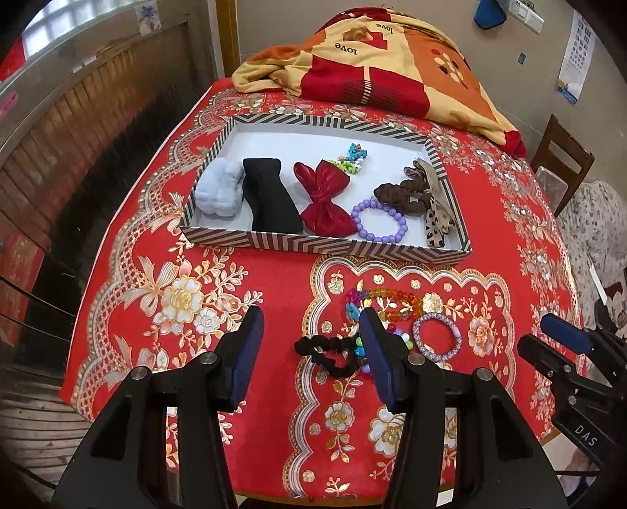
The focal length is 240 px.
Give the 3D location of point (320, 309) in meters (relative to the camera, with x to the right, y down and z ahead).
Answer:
(0.010, 0.053, 0.239)

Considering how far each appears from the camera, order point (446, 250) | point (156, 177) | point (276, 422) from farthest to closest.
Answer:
point (156, 177), point (446, 250), point (276, 422)

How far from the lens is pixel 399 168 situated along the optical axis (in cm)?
34.2

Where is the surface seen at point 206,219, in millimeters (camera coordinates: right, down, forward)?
(-126, -44, 272)

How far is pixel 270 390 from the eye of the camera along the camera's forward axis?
19.9cm

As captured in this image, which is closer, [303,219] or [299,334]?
[299,334]

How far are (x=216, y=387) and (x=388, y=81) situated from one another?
572 millimetres

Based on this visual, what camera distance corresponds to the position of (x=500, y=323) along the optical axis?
23.6cm

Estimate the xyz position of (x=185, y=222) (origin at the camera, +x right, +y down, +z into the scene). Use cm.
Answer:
(-13.7, -3.7, 23.7)

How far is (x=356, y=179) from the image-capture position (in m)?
0.32

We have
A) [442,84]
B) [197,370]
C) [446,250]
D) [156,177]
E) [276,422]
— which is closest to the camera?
[197,370]

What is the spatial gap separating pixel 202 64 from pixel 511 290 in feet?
3.08

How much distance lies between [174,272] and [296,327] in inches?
5.99

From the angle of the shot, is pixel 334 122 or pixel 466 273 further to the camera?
pixel 334 122

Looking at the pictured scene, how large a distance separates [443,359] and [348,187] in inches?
9.54

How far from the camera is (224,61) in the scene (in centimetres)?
58.3

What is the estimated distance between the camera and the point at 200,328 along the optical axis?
0.723 feet

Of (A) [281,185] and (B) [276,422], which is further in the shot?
(A) [281,185]

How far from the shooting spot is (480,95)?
0.45 metres

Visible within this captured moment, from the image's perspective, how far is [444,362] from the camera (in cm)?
21.5

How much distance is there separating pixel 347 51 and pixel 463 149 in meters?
0.35

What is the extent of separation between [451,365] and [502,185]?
0.39 meters

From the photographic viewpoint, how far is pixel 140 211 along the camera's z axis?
28.1cm
